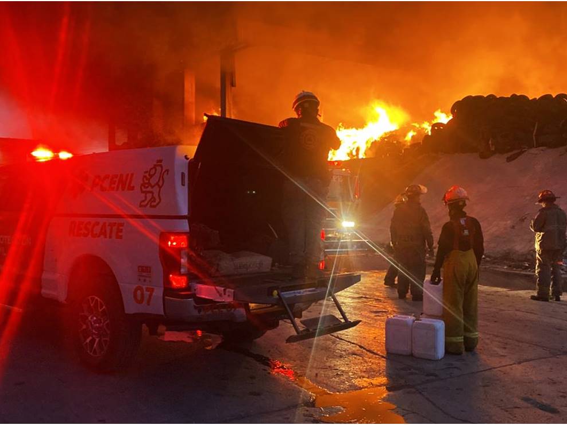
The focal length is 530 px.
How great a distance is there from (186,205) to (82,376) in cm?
166

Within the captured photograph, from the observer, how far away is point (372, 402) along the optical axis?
375 cm

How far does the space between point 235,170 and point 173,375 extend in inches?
74.8

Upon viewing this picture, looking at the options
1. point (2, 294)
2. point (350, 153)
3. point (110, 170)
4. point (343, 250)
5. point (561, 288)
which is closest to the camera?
point (110, 170)

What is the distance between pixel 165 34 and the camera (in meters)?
9.75

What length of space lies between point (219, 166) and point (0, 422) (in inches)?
102

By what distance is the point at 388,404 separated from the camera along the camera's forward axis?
3.72 m

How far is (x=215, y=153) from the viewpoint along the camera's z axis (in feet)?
14.7

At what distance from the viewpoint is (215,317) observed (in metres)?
3.83

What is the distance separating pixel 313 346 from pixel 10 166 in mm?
3674

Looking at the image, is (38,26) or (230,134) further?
(38,26)

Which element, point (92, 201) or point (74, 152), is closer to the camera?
point (92, 201)

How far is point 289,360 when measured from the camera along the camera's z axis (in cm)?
481

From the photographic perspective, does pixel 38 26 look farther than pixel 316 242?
Yes

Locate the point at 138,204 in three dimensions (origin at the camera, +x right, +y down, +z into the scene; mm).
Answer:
(-1106, -64, 3994)

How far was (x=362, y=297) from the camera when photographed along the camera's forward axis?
8.21m

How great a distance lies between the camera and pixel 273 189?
511 centimetres

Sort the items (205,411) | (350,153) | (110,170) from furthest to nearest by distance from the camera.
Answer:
(350,153)
(110,170)
(205,411)

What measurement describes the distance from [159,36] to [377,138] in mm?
15218

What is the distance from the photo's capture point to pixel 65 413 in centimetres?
338

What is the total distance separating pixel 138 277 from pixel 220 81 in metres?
7.79

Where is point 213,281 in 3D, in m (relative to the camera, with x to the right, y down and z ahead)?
(-0.52, 0.52, 3.94)

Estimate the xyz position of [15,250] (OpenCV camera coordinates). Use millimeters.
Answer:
(-2600, 365, 5048)
